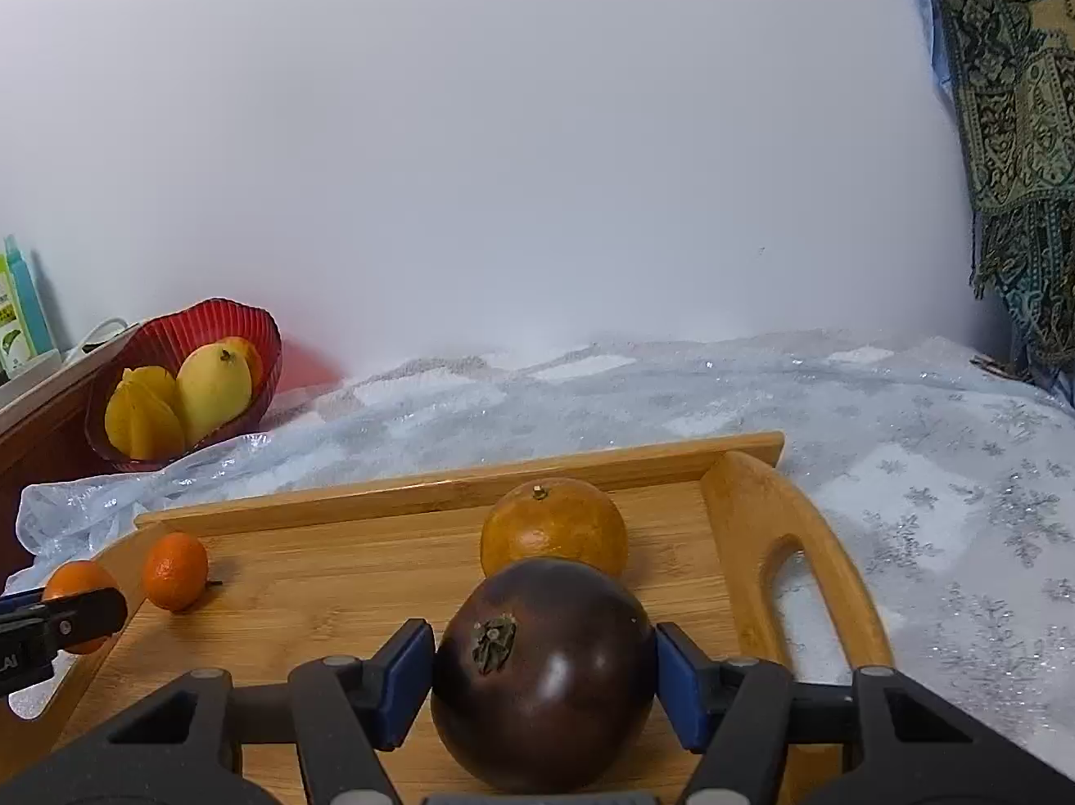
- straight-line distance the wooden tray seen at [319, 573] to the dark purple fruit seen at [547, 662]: 0.19 m
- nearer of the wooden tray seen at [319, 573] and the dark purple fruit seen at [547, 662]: The dark purple fruit
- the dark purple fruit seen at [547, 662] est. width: 0.05 m
